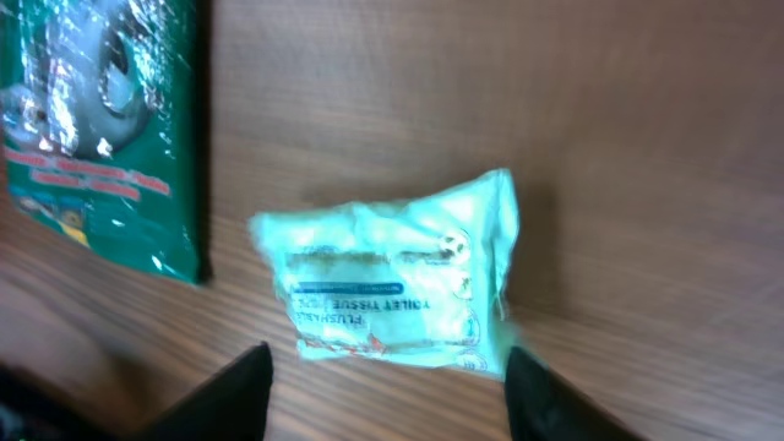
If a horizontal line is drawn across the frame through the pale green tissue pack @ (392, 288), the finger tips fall below it.
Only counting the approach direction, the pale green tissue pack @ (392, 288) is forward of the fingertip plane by 4.4cm.
